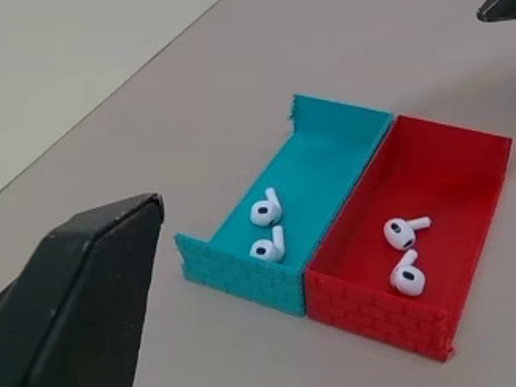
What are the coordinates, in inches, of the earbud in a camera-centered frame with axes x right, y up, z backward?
(1.8, -1.0, -13.4)
